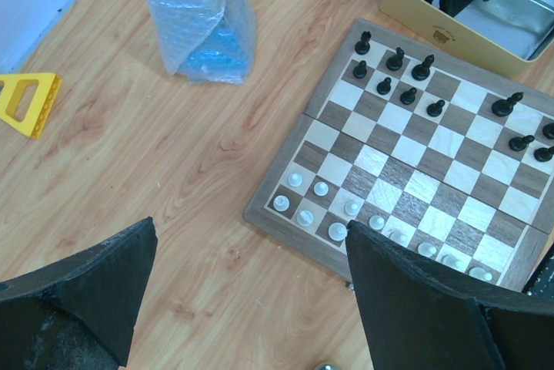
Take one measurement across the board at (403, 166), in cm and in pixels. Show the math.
Physical size ~ 28.7 cm
Edge pixels: (300, 117), (547, 234)
Size in the image = sqrt((547 - 300)**2 + (234 - 117)**2) = 273 px
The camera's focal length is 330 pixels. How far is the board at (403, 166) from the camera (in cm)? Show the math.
Distance from the camera = focal length * physical size / size in the image = 330 * 28.7 / 273 = 34.7 cm
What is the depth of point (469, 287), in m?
0.079
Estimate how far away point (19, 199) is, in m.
0.455
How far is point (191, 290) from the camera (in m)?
0.403
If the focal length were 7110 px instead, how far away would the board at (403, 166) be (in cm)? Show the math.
Distance from the camera = focal length * physical size / size in the image = 7110 * 28.7 / 273 = 747.5 cm
